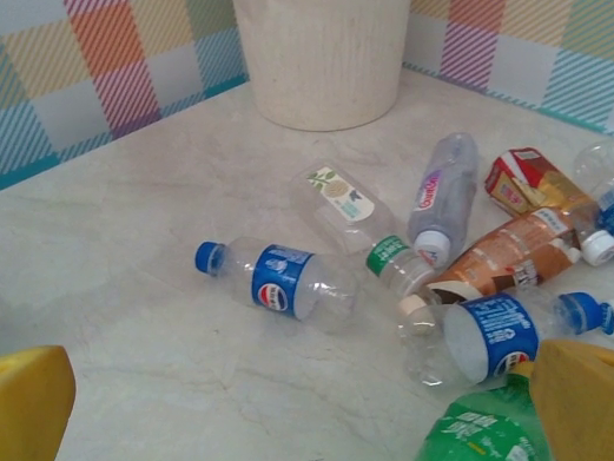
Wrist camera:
> Turn this photo 90° to the right: does the green bottle at pixel <489, 432> end up above or below the blue-labelled bottle at pixel <305, 287>?
below
> Which side should I shove the green bottle at pixel <489, 432> from, left or right, so it slides out of the frame across the closer side edge?
left
